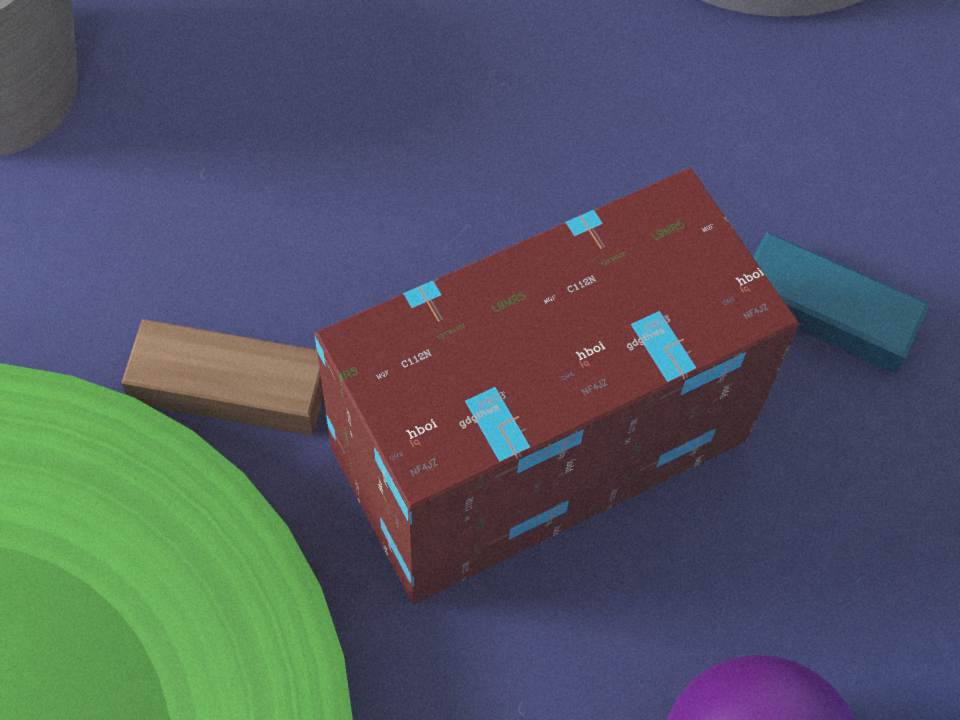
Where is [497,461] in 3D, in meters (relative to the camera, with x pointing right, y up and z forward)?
(0.005, -0.027, 0.417)

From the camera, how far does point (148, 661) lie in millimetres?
470

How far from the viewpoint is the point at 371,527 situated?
0.496m

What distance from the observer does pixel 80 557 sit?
0.483 metres

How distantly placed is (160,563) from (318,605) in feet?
0.179

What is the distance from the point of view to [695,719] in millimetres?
424

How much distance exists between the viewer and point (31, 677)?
46.7 centimetres

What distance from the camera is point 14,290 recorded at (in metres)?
0.531

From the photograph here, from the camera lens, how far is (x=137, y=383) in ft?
1.636

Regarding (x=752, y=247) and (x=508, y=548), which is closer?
(x=508, y=548)

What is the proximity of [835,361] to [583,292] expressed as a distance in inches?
5.02

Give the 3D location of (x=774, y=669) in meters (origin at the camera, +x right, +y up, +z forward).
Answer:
(0.082, -0.086, 0.428)

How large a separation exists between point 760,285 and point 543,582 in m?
0.119

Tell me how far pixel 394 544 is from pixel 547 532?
0.053 metres

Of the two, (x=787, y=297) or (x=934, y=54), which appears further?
(x=934, y=54)

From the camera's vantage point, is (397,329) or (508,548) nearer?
(397,329)

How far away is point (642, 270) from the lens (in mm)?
445
